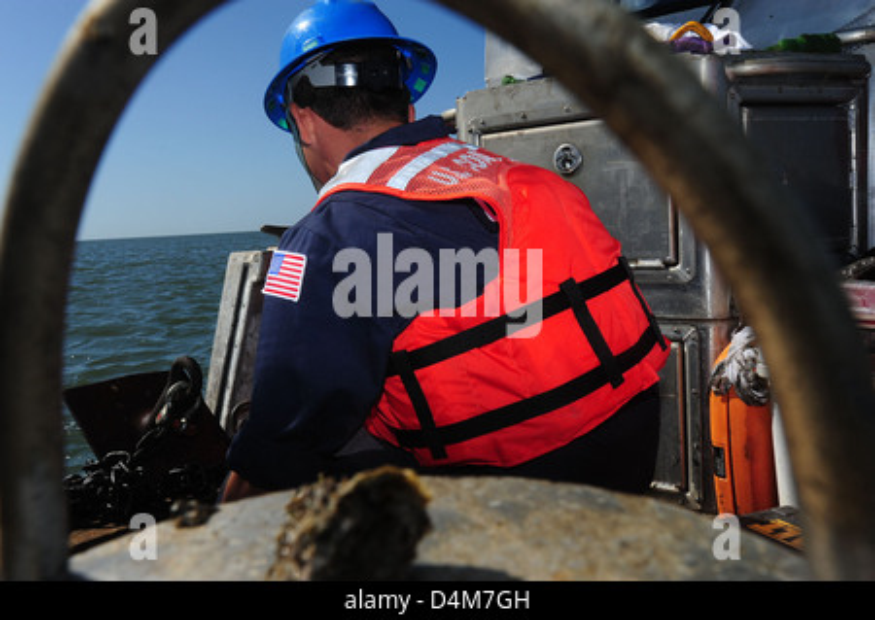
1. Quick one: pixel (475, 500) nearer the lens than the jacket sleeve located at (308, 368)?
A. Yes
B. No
A. Yes
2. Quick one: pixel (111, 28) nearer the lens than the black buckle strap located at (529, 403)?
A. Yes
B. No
A. Yes
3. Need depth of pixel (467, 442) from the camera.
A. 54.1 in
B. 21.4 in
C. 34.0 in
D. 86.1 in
A. 54.1 in
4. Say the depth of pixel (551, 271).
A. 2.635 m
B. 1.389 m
B. 1.389 m
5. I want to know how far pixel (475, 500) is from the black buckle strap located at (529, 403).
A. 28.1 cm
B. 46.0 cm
B. 46.0 cm
